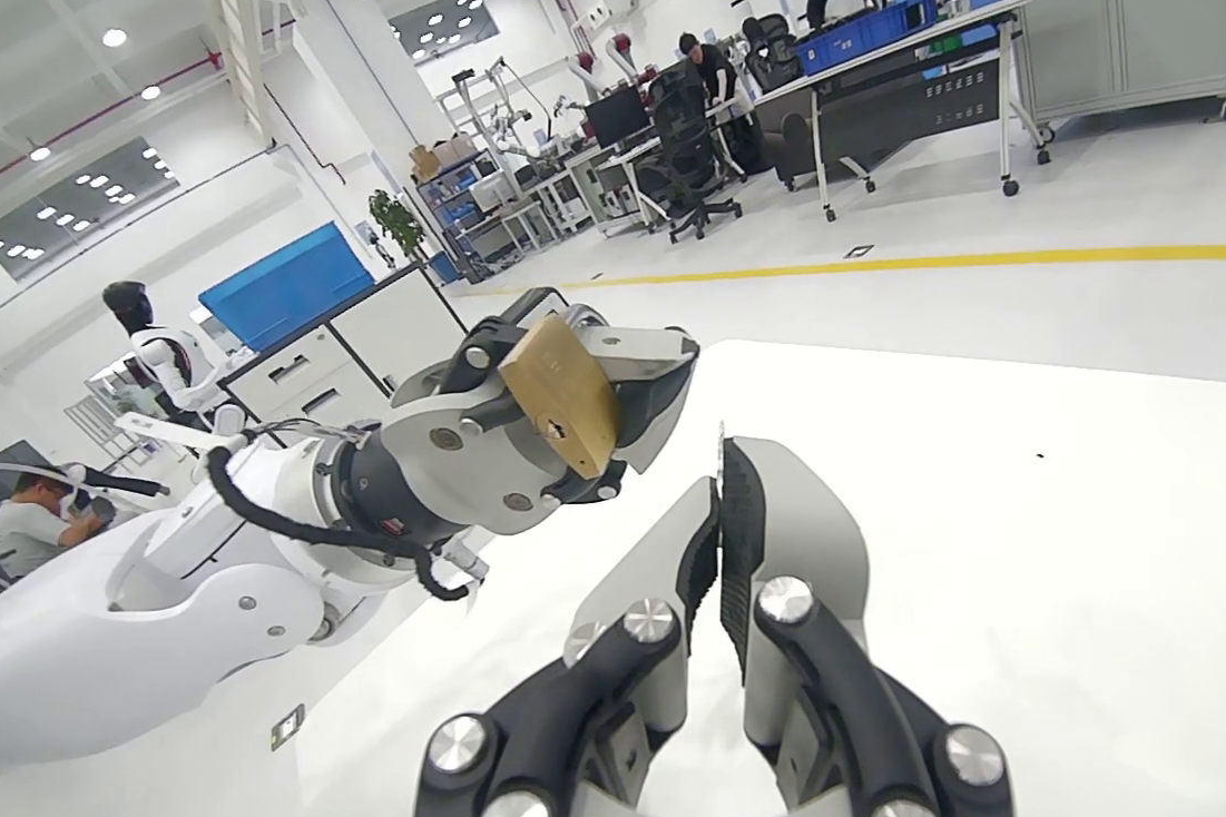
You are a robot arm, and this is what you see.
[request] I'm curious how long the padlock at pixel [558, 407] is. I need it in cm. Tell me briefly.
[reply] 4.8 cm, roughly.
